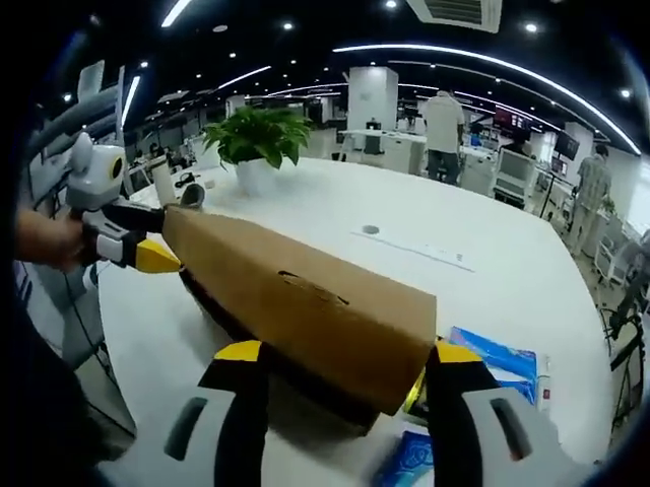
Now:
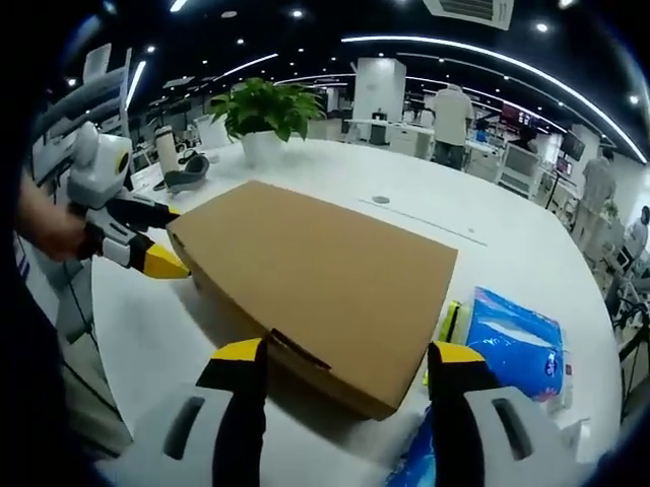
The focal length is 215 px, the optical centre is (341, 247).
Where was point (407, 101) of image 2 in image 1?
[401, 108]
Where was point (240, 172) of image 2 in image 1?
[235, 201]
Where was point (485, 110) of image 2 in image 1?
[479, 112]
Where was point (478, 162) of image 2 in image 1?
[474, 168]
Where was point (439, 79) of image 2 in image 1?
[431, 85]
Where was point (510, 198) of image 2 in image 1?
[503, 211]
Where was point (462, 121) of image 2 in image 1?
[454, 129]
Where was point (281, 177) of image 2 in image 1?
[275, 205]
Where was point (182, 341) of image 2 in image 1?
[194, 377]
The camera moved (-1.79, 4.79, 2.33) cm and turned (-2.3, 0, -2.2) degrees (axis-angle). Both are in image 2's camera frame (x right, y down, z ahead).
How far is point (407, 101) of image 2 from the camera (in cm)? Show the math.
Same point in image 1: (401, 108)
Lens distortion: too large to triangulate
Depth ≈ 485.9 cm
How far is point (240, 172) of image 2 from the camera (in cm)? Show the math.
Same point in image 1: (235, 201)
Lens distortion: too large to triangulate
Depth ≈ 62.2 cm
